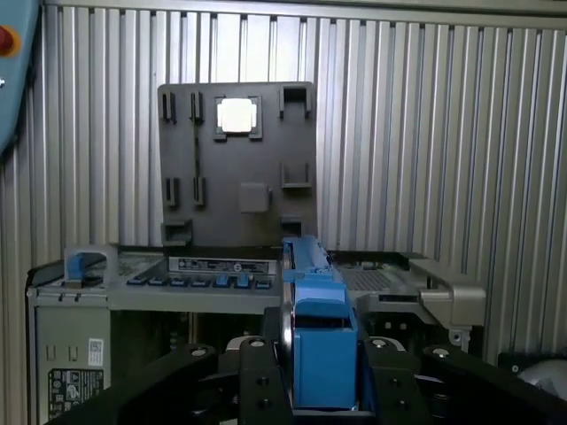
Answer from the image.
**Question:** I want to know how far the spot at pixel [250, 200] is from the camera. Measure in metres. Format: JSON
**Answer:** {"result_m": 0.335}

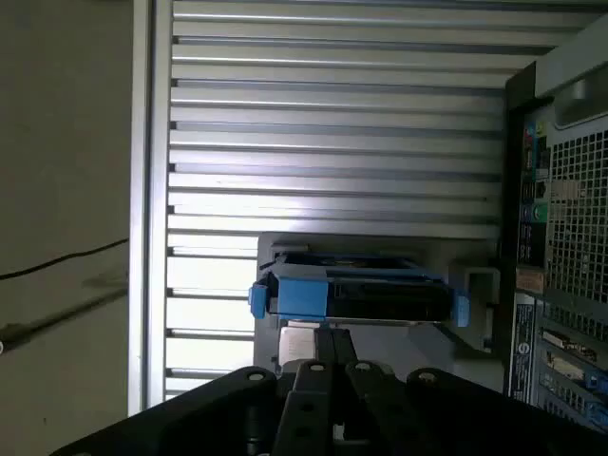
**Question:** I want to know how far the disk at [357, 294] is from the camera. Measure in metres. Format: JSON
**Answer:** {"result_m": 0.202}

